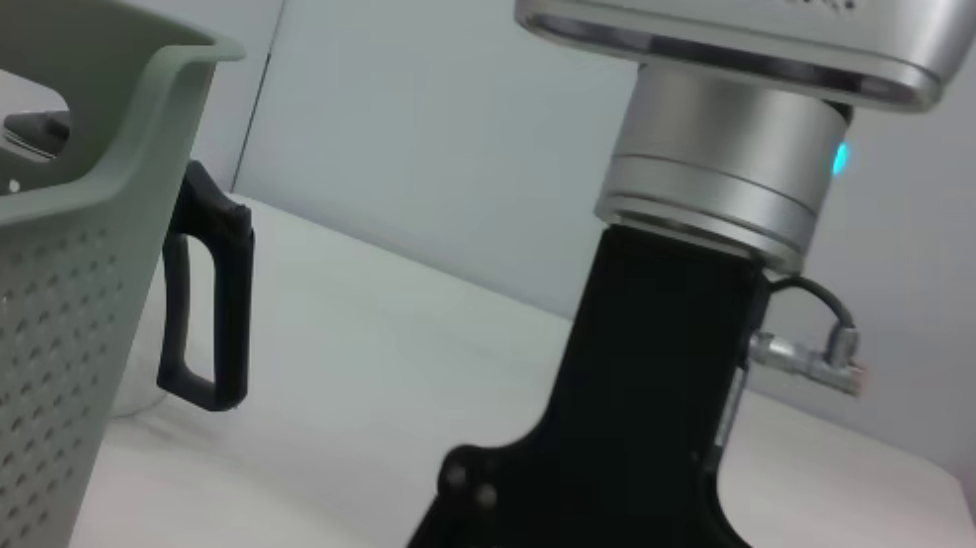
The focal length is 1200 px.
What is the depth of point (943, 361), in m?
0.817
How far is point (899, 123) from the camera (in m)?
0.814
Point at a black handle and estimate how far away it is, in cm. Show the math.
Location: (204, 214)
Endpoints: (201, 406), (211, 180)
Size in the image = sqrt((211 - 201)**2 + (406 - 180)**2) = 226 px
Physical size ~ 9.9 cm
Distance from the camera = focal length * physical size / size in the image = 1200 * 9.9 / 226 = 52.6 cm
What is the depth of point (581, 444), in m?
0.323
